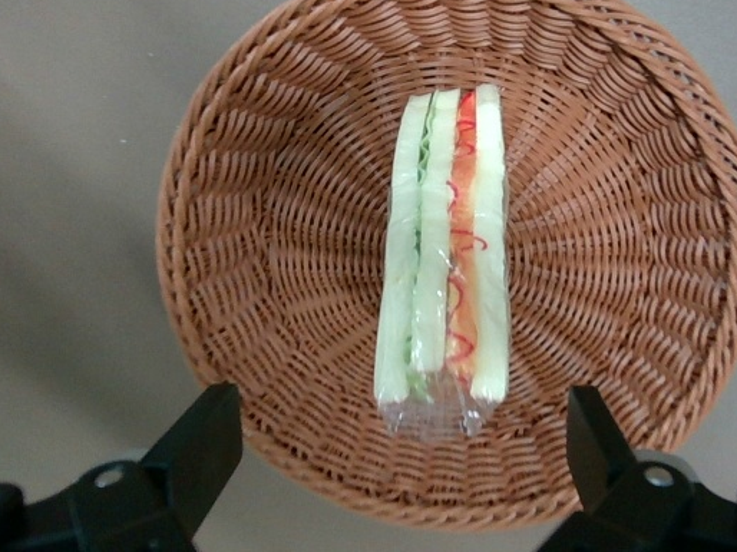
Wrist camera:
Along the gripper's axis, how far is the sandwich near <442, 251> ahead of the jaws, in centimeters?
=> 6.8 centimeters
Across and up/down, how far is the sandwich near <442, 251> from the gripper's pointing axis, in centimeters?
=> right 0.9 centimeters and up 2.7 centimeters
